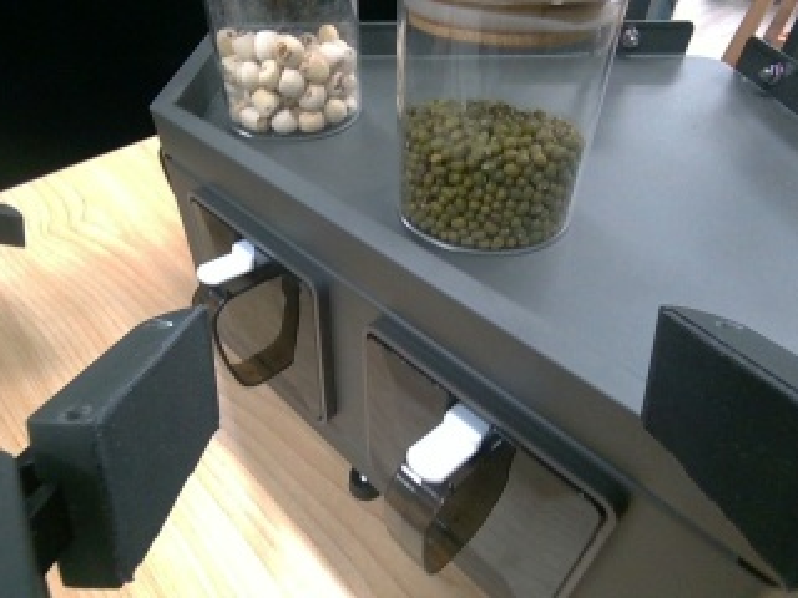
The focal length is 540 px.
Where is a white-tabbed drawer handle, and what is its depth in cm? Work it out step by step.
Position in the image: (450, 447)
Edges: (412, 479), (479, 416)
Span in the image = sqrt((479 - 412)^2 + (479 - 416)^2) = 92 px
Actual span ≈ 2.4 cm
Depth = focal length * actual span / span in the image = 540 * 2.4 / 92 = 14.1 cm
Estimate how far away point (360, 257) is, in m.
0.16
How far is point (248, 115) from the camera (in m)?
0.24
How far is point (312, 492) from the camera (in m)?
0.25
